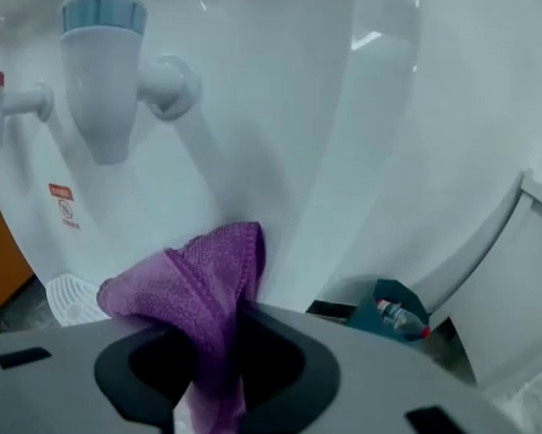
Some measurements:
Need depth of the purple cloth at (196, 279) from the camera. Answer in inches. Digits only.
3.3
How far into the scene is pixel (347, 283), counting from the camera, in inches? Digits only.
24.1
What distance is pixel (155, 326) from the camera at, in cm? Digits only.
6.4
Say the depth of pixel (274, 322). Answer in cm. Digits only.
7.9
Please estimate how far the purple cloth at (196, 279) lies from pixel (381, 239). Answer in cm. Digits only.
55.5
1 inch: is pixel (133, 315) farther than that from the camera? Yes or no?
yes
